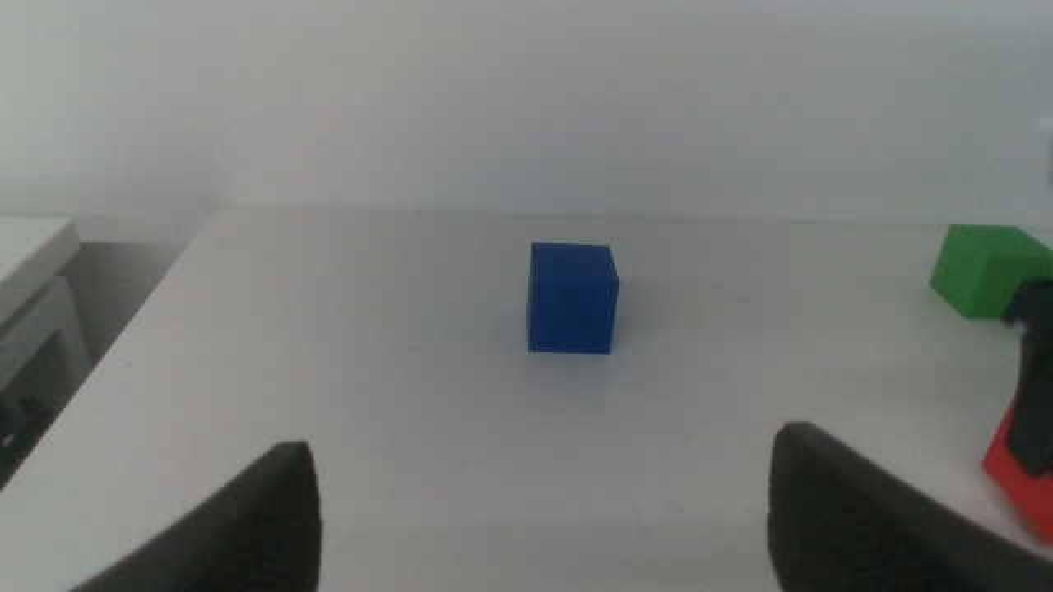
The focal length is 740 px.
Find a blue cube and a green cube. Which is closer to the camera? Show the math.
Blue cube: pixel (571, 301), depth: about 44.1 cm
Green cube: pixel (992, 255), depth: about 49.7 cm
Depths: 44.1 < 49.7
Closer to the camera: blue cube
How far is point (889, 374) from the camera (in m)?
0.46
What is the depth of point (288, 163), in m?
0.62
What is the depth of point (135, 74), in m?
0.59
